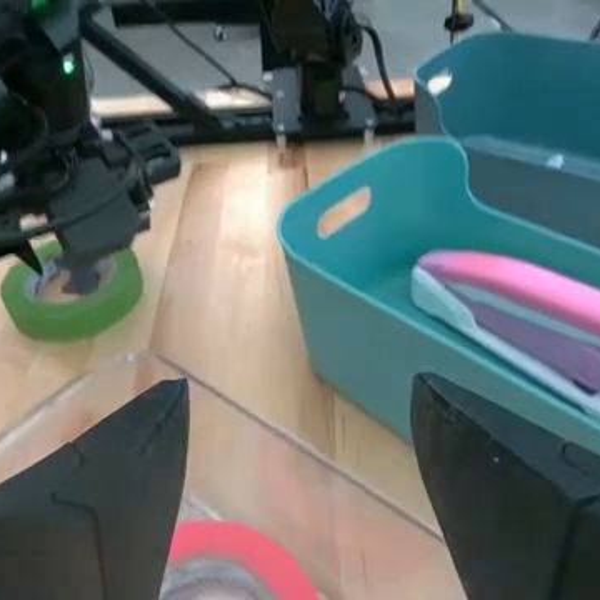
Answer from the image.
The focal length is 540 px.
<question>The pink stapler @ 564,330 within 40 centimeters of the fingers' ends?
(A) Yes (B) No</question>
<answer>(A) Yes</answer>
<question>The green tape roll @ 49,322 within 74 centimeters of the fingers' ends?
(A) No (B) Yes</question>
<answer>(B) Yes</answer>
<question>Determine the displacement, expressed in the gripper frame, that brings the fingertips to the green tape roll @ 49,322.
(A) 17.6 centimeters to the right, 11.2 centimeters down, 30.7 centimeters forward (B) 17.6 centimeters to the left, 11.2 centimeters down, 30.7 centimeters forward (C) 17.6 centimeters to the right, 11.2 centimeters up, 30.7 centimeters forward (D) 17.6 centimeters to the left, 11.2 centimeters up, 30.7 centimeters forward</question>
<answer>(B) 17.6 centimeters to the left, 11.2 centimeters down, 30.7 centimeters forward</answer>
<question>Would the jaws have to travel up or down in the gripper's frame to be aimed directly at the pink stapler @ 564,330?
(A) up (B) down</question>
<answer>(B) down</answer>
